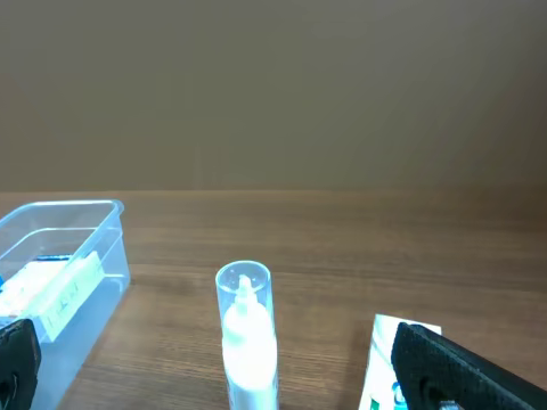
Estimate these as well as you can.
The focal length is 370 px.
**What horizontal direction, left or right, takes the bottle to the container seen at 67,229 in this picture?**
left

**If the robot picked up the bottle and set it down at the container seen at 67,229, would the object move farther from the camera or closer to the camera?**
farther

